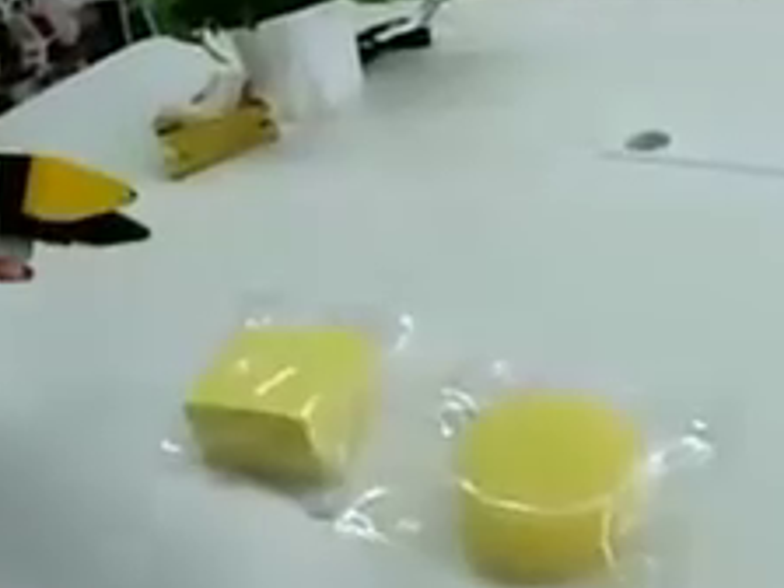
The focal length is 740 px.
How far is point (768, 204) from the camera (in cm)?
47.7
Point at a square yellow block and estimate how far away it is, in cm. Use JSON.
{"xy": [278, 407], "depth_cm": 35.4}
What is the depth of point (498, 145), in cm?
66.1
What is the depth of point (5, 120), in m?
1.535
